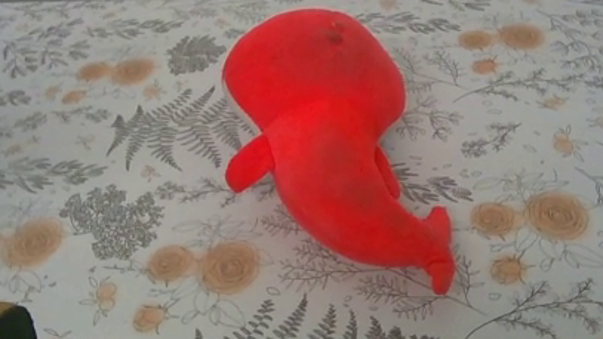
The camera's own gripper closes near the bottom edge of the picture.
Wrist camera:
The sideways correction needed to align the end effector with the red plush toy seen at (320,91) is 0.003 m to the left.
In the pointing direction, the distance still to close between the jaws and the red plush toy is 0.279 m.
